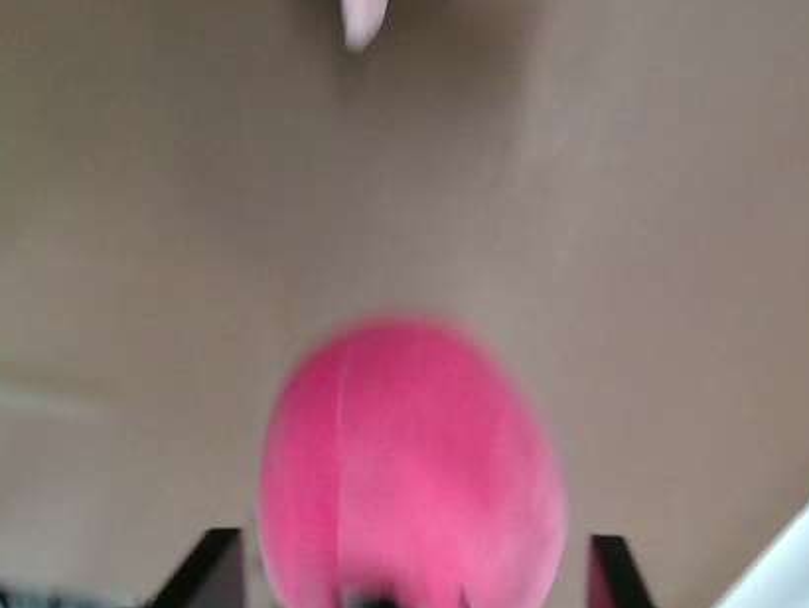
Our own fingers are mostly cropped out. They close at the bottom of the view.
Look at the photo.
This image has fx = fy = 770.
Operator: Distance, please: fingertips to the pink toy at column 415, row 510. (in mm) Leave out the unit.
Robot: 102
